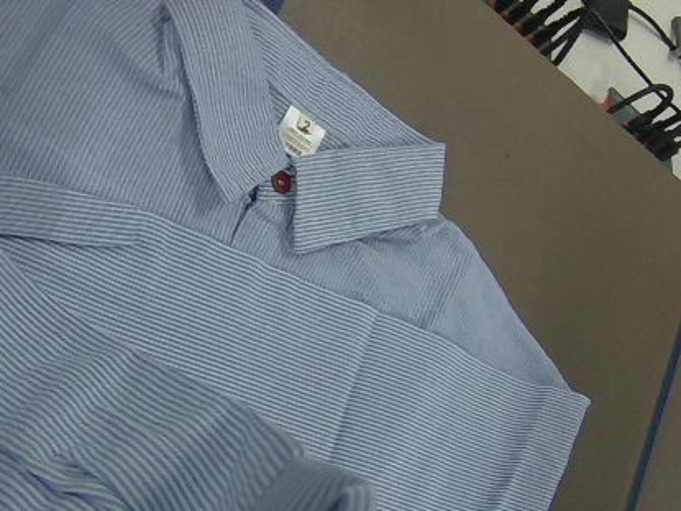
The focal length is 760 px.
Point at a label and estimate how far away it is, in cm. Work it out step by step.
Position in the image: (302, 133)
Endpoints: (281, 124), (317, 146)
Apparent size = sqrt((317 - 281)**2 + (146 - 124)**2) = 42 px
Actual size ~ 2.4 cm
Depth = focal length * actual size / apparent size = 760 * 2.4 / 42 = 43.4 cm
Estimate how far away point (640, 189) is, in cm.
57.0
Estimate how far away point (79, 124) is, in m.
0.37
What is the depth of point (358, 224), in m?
0.43
